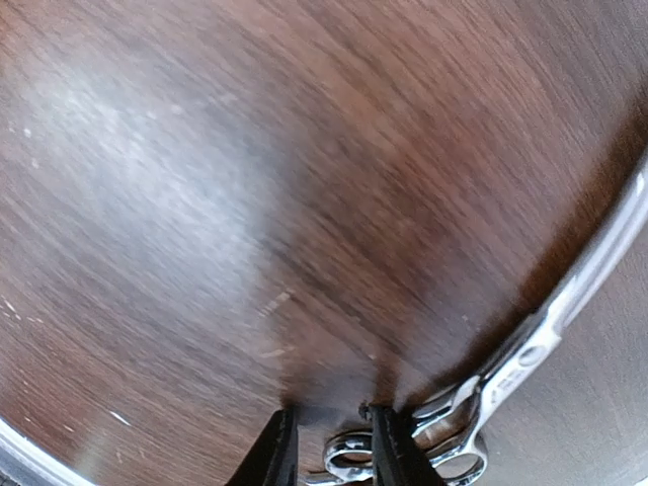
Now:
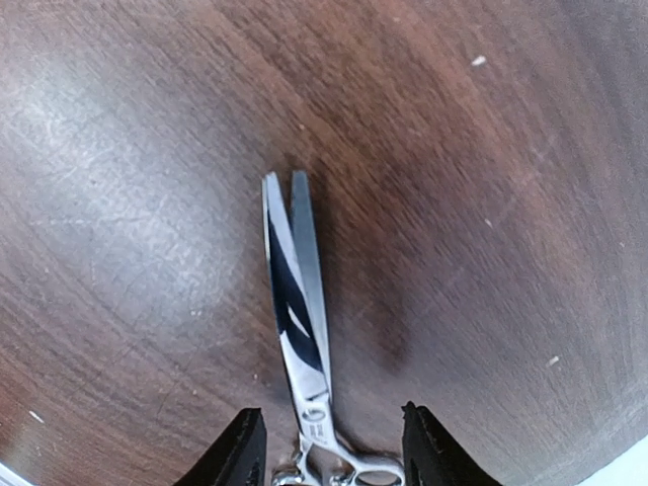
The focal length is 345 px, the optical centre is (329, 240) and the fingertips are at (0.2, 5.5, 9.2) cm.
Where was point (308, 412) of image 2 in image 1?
[526, 351]
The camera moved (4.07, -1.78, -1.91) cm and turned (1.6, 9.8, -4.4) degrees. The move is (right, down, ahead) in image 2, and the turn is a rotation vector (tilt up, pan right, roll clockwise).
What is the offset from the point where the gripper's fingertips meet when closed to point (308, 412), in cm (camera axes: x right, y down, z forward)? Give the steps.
In image 1: (526, 351)
Lens distortion: too large to triangulate
Depth ≈ 9.5 cm
Right of the camera ≈ -0.6 cm
Down from the camera ≈ 5.2 cm
From the fingertips = (right, down, depth) - fingertips = (-0.6, 5.2, 9.5) - (0.2, 5.5, 9.2) = (-0.8, -0.3, 0.3) cm
Is that point where the fingertips would close? yes
